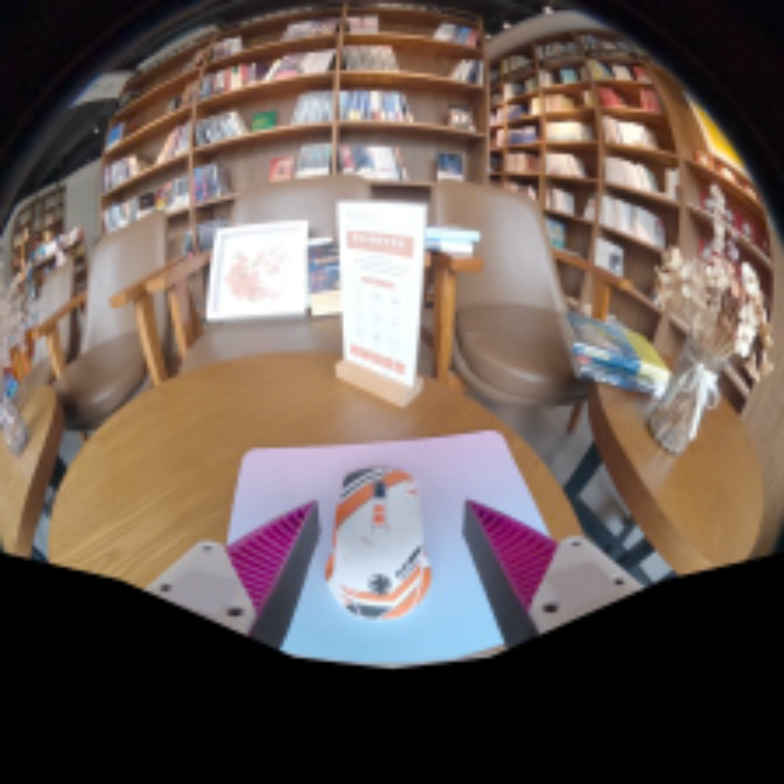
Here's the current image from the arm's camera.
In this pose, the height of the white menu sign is 0.203 m.
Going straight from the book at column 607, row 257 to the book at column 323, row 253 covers 2.043 m.
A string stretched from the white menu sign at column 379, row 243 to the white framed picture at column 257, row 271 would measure 0.625 m.
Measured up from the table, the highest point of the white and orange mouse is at 0.038 m.
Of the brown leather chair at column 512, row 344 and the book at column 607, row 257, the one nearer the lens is the brown leather chair.
